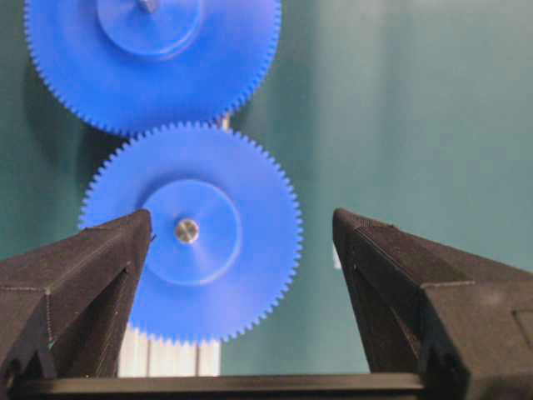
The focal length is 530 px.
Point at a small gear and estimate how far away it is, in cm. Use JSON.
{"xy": [221, 295], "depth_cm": 28.3}
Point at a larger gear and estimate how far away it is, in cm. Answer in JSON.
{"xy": [76, 75], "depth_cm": 31.0}
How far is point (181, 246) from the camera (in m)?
0.277
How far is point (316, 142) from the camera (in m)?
0.358
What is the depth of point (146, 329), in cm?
28.4
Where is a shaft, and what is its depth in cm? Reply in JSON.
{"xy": [187, 231], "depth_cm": 27.3}
